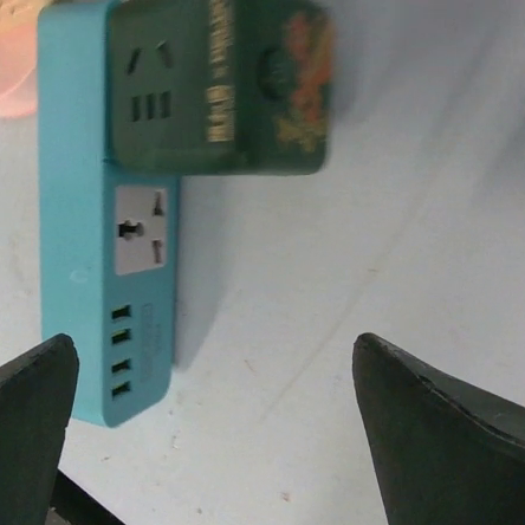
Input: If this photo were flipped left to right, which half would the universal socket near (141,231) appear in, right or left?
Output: right
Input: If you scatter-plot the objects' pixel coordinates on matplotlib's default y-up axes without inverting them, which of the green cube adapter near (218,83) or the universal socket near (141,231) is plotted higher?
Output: the universal socket
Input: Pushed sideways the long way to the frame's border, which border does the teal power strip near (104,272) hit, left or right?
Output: right
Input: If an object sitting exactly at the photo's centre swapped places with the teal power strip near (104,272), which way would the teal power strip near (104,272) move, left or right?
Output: right
